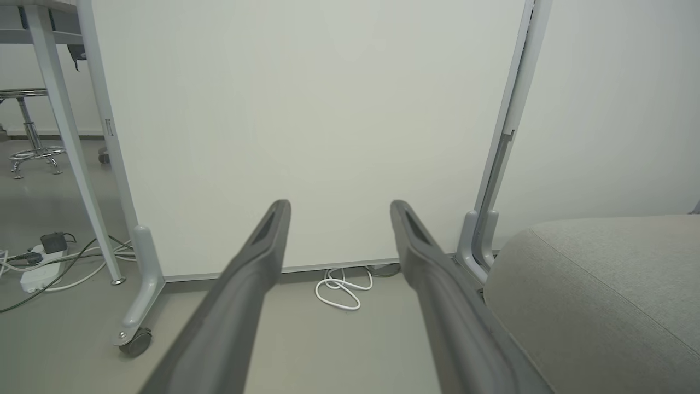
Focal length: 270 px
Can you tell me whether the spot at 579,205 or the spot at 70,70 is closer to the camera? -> The spot at 579,205
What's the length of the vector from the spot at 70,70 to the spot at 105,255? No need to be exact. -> 248 cm
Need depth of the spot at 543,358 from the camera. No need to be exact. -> 49 cm
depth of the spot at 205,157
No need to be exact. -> 66 cm
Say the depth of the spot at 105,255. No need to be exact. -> 80 cm
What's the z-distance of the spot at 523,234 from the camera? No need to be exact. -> 61 cm
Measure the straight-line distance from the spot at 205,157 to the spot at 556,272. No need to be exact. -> 80 cm
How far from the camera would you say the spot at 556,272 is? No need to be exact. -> 49 cm
